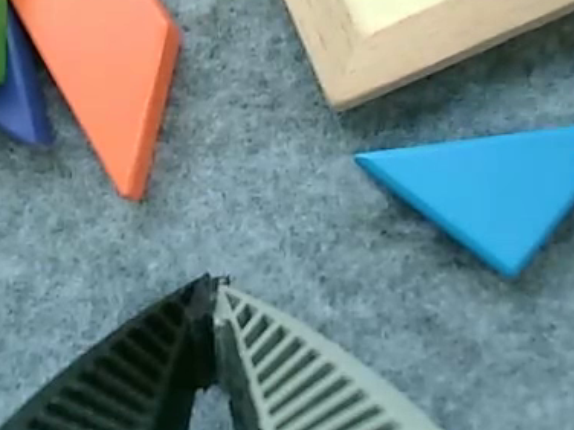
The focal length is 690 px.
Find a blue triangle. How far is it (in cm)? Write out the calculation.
Pixel: (504, 182)
Edge pixels: (495, 135), (513, 275)
Apparent span = √((513 - 495)² + (275 - 135)²) = 141 px
Actual span ≈ 2.3 cm
Depth = focal length × actual span / apparent span = 690 × 2.3 / 141 = 11.3 cm
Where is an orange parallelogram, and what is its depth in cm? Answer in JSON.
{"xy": [92, 14], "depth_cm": 12.9}
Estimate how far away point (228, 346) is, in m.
0.108
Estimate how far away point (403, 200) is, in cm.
12.3
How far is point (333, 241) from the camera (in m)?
0.126
